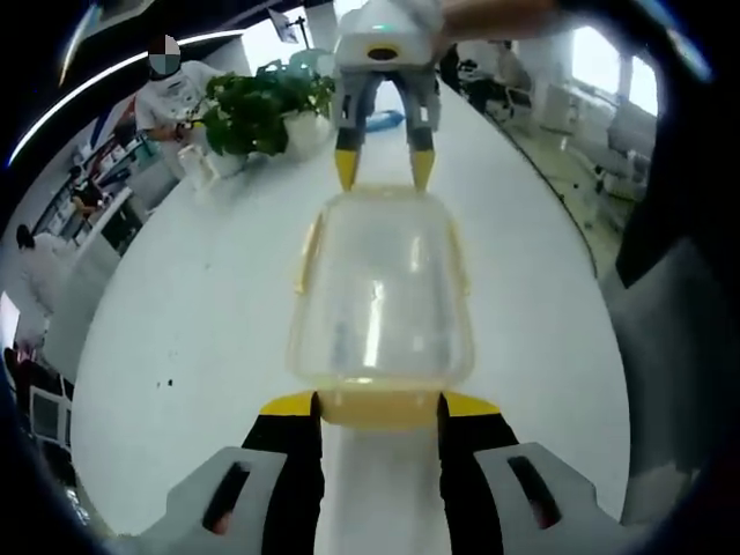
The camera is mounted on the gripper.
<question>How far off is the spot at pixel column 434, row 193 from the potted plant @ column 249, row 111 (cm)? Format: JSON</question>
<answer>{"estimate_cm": 41.8}</answer>
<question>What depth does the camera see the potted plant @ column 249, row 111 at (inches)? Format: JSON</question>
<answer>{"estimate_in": 14.7}</answer>
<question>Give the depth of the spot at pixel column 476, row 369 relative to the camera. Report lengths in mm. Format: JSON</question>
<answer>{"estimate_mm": 210}</answer>
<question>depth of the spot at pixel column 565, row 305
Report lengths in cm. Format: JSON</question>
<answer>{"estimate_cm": 22.7}</answer>
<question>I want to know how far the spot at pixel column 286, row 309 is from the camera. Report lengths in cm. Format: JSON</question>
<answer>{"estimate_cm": 27.9}</answer>
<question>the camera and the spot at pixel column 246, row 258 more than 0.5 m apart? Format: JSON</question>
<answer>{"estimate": false}</answer>
